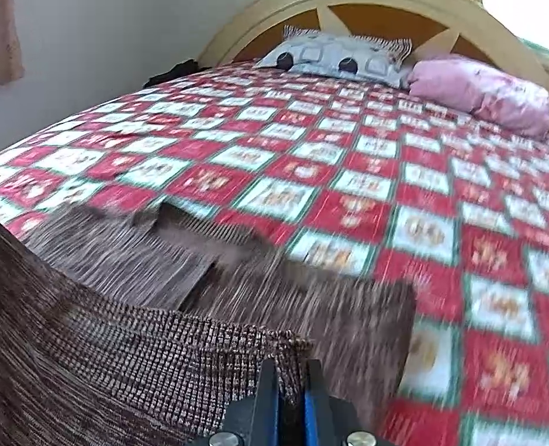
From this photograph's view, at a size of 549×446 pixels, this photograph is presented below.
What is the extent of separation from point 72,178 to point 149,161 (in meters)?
0.130

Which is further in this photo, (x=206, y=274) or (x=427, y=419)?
(x=206, y=274)

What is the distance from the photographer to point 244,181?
0.482 metres

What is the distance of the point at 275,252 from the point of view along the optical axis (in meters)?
0.338

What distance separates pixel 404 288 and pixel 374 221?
0.473 ft

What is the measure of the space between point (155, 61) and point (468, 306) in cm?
222.3

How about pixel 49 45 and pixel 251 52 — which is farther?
pixel 251 52

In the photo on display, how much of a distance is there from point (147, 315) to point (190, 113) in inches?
29.51

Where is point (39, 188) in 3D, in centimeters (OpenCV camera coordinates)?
(-37.4, -6.9, 48.5)

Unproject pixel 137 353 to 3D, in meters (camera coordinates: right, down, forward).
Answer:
(-0.063, 0.058, 0.147)

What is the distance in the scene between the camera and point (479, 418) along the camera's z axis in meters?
0.192

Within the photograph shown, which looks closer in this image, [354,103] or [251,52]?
[354,103]

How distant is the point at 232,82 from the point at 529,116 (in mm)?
1041

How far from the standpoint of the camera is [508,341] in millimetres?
262

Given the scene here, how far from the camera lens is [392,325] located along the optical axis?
25.0cm

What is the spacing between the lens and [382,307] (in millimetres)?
269

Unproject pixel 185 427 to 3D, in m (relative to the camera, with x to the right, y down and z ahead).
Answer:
(-0.035, 0.077, 0.119)

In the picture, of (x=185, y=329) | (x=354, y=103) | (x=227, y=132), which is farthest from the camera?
(x=354, y=103)

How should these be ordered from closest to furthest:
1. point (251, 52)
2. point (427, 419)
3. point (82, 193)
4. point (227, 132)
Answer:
point (427, 419), point (82, 193), point (227, 132), point (251, 52)

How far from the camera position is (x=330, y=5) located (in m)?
1.477

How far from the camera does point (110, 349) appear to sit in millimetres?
150

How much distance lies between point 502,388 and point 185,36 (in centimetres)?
217.3

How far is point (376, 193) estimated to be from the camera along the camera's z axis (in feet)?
1.599
